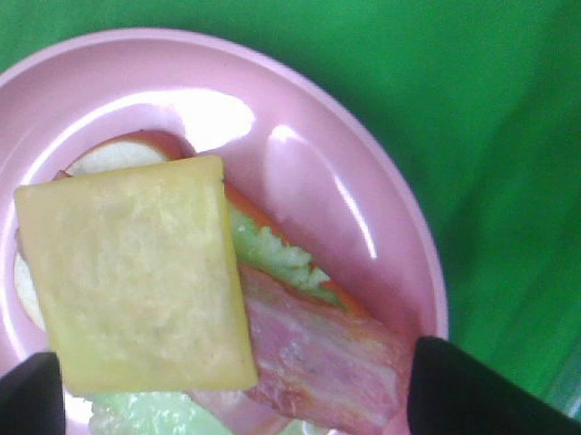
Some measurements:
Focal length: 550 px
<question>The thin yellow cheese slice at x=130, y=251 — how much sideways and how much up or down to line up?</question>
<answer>3cm to the left, 0cm up</answer>
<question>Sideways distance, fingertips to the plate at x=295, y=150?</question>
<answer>3cm to the right</answer>
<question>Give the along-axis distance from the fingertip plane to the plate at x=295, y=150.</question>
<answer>Approx. 10cm</answer>
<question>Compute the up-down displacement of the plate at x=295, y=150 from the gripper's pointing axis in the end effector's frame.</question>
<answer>3cm up</answer>
